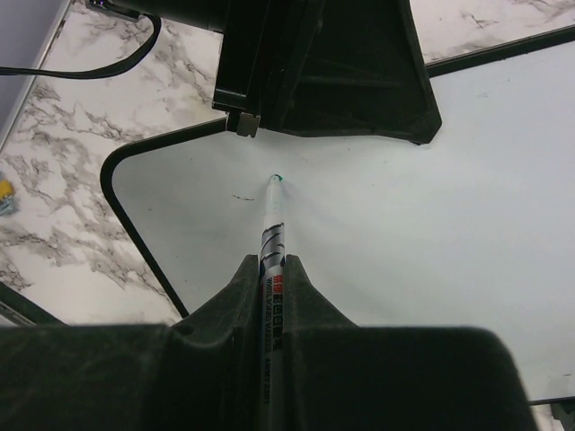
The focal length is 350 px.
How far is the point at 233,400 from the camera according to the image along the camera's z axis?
67 mm

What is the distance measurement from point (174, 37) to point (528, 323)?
0.444 m

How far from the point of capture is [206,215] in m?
0.197

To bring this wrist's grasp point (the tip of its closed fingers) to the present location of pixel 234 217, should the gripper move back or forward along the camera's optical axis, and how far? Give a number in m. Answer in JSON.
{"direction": "forward", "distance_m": 0.049}

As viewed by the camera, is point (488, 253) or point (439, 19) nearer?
point (488, 253)

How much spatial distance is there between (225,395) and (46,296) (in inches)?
17.57

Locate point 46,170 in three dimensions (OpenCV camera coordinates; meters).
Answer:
(-0.291, -0.057, 0.417)

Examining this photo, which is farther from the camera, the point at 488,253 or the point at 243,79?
the point at 488,253

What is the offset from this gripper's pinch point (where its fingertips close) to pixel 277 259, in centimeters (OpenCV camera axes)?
(0.1, -0.4, -2.0)

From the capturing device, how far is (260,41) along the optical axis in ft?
0.342

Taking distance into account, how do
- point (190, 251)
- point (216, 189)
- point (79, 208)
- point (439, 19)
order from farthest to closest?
point (79, 208)
point (439, 19)
point (190, 251)
point (216, 189)

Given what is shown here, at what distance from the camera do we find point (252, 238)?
20.7 cm

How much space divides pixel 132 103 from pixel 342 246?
0.320 meters

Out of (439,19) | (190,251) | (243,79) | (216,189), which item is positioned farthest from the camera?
(439,19)

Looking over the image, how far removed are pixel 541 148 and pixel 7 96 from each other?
1.846 feet

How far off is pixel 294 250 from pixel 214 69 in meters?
0.267

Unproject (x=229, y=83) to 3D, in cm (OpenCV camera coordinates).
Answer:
(-1.9, -4.2, 10.9)

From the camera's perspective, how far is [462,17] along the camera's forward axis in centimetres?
34.7

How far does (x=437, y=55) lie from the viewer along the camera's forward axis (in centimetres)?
34.9

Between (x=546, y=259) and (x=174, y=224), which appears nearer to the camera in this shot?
(x=174, y=224)

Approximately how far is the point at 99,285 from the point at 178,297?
0.218m

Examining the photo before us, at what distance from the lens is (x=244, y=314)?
0.286 ft

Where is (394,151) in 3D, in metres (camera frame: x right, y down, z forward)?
(0.052, -0.033, 0.176)

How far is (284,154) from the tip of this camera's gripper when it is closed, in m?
0.058

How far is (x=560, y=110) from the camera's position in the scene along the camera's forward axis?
163 millimetres

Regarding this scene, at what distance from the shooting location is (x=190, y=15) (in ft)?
0.353

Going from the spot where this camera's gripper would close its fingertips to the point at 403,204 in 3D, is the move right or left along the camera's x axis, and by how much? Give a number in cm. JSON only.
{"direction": "right", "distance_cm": 7.0}
